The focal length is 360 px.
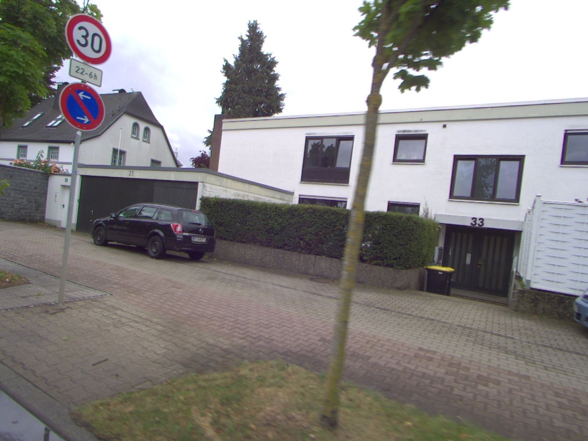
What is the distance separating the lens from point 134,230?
1036cm

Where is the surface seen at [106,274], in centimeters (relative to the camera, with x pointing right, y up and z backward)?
(-376, -104, -717)

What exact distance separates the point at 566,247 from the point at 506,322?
7.38 feet

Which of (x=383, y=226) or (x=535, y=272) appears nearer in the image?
(x=535, y=272)

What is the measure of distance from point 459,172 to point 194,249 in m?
11.6

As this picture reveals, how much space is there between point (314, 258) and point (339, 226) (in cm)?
115

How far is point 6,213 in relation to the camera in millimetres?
16312

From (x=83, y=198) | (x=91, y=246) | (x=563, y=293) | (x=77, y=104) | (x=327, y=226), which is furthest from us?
(x=83, y=198)

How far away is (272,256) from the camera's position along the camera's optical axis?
1100cm

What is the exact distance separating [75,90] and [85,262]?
4.66 metres

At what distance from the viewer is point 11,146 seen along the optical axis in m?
29.2

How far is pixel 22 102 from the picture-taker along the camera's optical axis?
603cm

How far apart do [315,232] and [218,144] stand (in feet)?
40.6

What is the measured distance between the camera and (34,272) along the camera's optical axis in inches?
264

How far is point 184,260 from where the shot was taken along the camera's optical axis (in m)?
10.6

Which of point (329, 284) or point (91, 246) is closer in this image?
point (329, 284)

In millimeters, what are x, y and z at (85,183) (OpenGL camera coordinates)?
(-9534, 1598, -16402)

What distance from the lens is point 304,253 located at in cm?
1056

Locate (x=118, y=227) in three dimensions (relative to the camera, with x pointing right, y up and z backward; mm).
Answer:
(-5223, -202, -10710)

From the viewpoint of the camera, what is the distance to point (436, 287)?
10.3 metres

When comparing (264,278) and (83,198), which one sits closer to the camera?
(264,278)

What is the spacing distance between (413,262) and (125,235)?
8.12 metres

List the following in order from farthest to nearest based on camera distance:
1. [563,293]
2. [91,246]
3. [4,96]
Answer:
[91,246] → [563,293] → [4,96]
